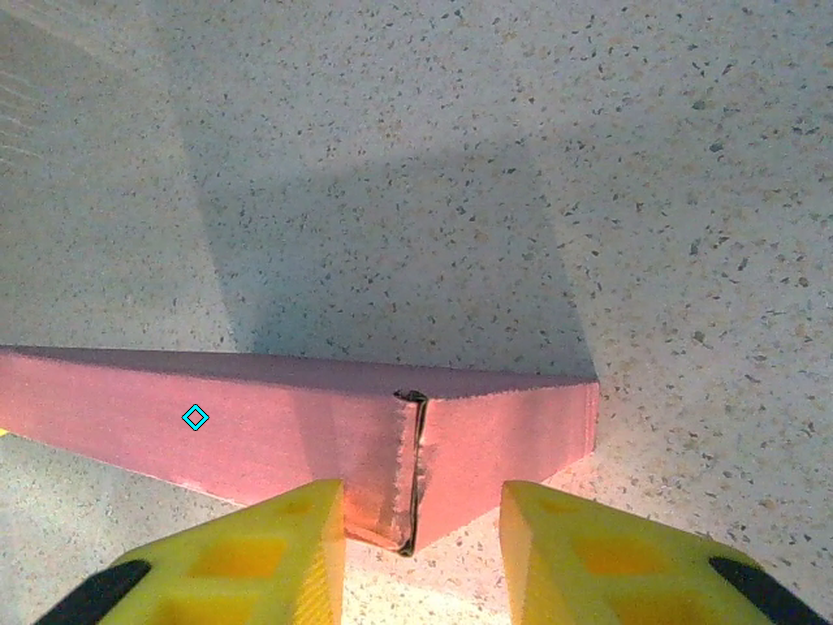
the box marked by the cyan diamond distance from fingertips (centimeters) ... 6
